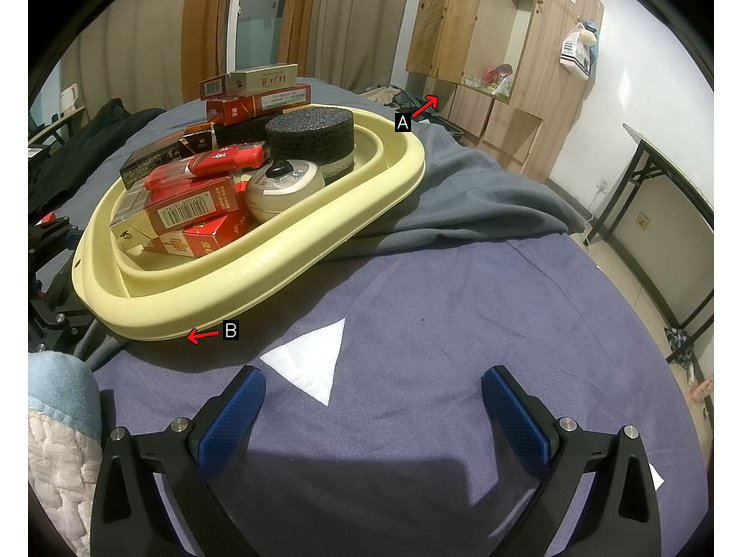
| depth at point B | 0.113 m. |
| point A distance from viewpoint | 1.507 m. |
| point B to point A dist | 2.056 m. |
